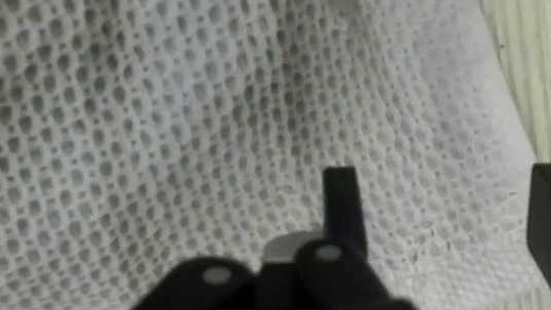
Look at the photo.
Between the towel at pixel x=59, y=130 and the point at x=246, y=229, how far is it? No need to be exact. Reply in plain English.
Around 2 inches, point to point.
At what distance from the camera does the towel at pixel x=59, y=130 appear? No need to be exact. Reply in plain English.
Close to 8 inches.
Between the point at x=296, y=14 and the point at x=90, y=257, how far is it? No need to be exact. Reply in plain English.
They're about 3 inches apart.
How much farther than the point at x=31, y=2 is the point at x=147, y=212 from the camera? No need to be exact. Reply in plain English.
Just about 1 inch.
Let me know the depth of the point at x=90, y=257. No need to be exact. Reply in plain English.
I'd say 8 inches.
